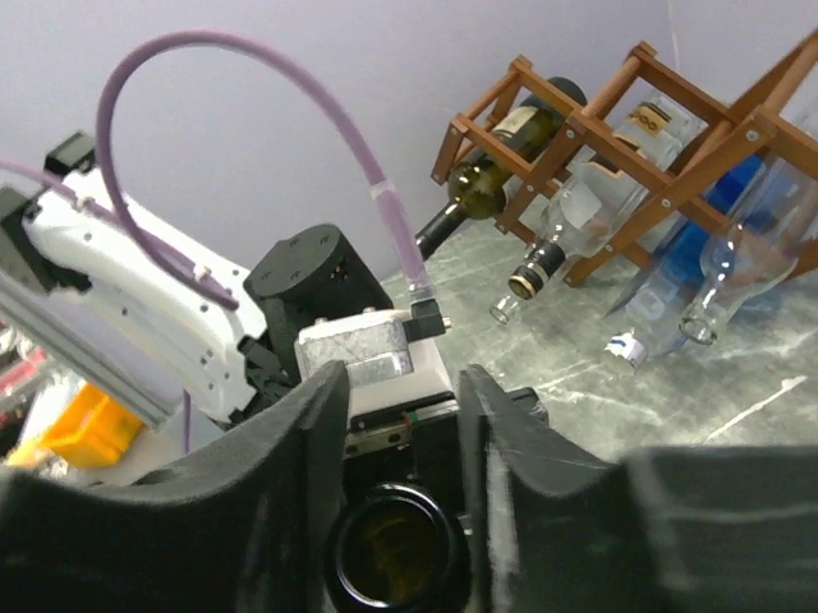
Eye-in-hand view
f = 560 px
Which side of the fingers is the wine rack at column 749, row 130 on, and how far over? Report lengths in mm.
Just about 226 millimeters to the right.

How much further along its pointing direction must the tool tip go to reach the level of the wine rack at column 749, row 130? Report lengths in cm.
About 25.3 centimeters, forward only.

